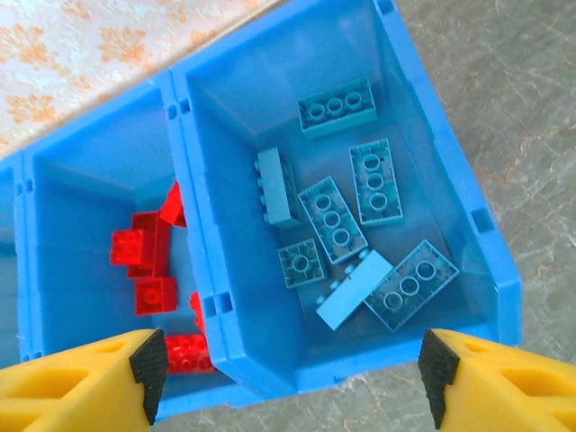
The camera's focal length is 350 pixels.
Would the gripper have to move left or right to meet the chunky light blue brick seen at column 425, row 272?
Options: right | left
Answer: right
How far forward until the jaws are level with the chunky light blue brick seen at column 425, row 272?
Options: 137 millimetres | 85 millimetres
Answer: 137 millimetres
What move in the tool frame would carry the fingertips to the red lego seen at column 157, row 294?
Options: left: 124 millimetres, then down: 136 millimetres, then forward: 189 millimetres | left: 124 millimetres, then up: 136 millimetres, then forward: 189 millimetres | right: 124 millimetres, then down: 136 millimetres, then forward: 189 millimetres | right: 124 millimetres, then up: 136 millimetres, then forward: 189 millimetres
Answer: left: 124 millimetres, then down: 136 millimetres, then forward: 189 millimetres
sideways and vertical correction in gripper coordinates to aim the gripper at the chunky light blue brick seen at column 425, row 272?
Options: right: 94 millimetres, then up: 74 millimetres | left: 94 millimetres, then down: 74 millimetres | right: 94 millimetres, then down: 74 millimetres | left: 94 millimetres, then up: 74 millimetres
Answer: right: 94 millimetres, then down: 74 millimetres
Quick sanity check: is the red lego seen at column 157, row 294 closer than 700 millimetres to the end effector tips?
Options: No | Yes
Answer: Yes
